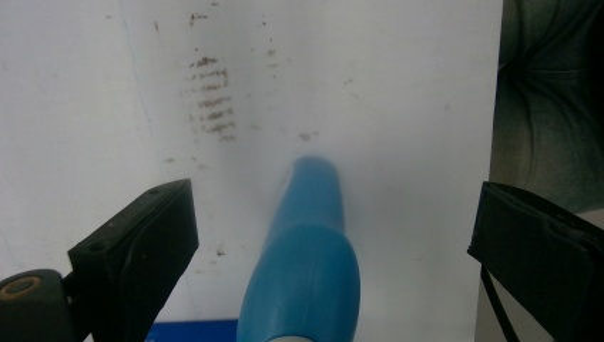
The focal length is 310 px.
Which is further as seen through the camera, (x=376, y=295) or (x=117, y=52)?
(x=376, y=295)

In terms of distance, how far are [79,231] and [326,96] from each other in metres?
0.279

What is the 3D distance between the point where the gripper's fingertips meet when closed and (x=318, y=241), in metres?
0.033

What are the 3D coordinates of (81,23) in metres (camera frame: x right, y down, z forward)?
(-0.182, -0.122, 0.253)

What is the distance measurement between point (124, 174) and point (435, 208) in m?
0.292

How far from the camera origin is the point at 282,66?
0.257m

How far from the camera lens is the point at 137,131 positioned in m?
0.277

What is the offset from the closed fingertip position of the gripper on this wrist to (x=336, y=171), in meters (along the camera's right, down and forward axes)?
(0.022, -0.007, 0.166)

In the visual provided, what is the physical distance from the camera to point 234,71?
0.259 metres

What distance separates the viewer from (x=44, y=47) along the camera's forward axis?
0.259 meters

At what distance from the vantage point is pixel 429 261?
303 millimetres

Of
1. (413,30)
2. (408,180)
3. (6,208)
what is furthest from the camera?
(6,208)

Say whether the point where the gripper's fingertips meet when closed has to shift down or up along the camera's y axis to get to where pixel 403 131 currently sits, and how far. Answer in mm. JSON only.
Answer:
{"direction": "up", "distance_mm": 42}

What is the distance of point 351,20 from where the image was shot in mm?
246

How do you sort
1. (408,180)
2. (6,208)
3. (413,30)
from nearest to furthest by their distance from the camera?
(413,30)
(408,180)
(6,208)

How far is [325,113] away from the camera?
266 mm

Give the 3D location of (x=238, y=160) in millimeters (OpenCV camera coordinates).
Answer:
(-58, -10, 280)

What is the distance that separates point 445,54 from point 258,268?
224 mm

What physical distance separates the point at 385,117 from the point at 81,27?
0.264m

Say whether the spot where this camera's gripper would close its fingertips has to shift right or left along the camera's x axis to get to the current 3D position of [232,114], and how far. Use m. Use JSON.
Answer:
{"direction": "left", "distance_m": 0.070}

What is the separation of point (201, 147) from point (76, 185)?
13.2 cm

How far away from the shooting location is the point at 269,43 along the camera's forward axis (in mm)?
252

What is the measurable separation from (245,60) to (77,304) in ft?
0.748

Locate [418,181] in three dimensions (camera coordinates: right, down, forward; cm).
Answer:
(10.5, 0.9, 28.0)

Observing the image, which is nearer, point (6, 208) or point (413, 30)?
point (413, 30)

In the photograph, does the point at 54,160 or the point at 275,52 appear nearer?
the point at 275,52

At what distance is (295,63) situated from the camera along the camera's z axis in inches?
10.07
